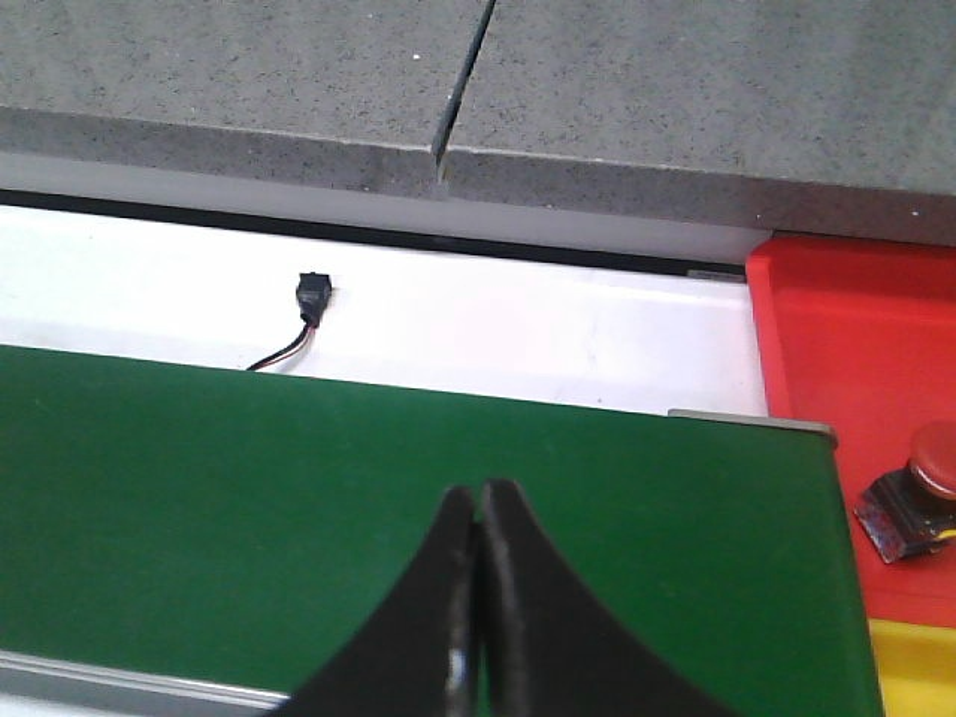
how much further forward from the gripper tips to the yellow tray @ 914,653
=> The yellow tray @ 914,653: 16.7 centimeters.
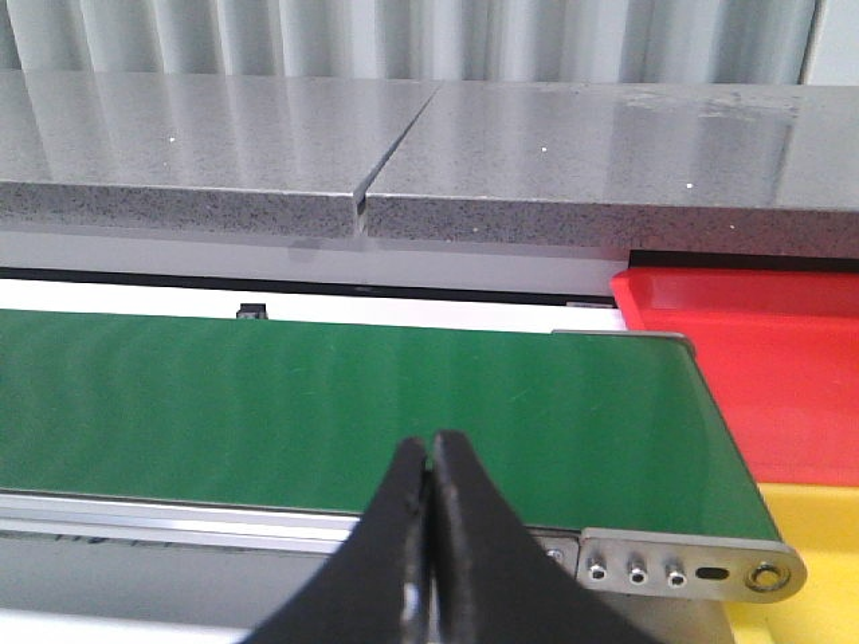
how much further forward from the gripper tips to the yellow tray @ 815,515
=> The yellow tray @ 815,515: 17.1 centimeters.
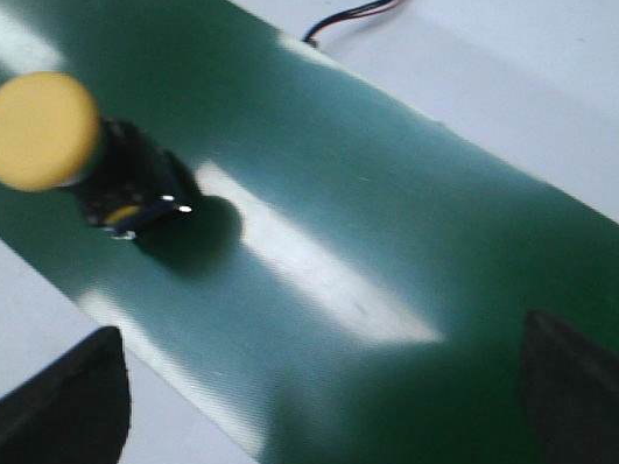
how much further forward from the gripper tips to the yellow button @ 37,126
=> The yellow button @ 37,126: 4.7 centimeters.
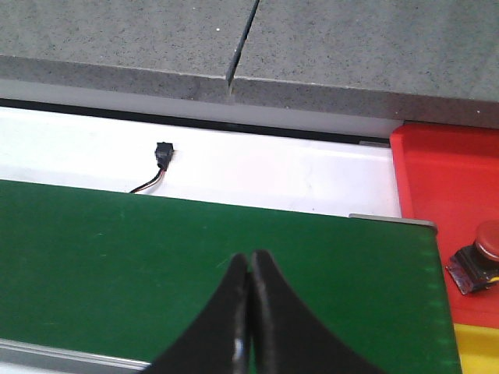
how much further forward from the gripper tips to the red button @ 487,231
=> The red button @ 487,231: 20.6 centimeters.
